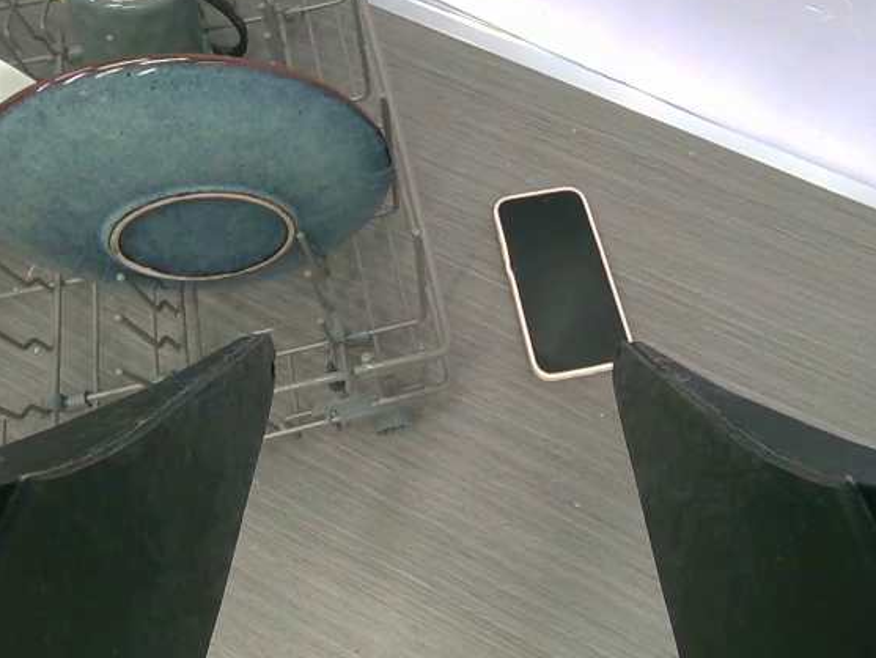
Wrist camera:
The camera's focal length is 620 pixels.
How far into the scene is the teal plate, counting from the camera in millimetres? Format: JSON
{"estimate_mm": 271}

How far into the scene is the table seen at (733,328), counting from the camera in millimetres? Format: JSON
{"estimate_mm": 460}

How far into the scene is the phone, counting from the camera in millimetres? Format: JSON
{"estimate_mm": 467}

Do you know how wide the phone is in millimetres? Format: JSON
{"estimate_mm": 77}

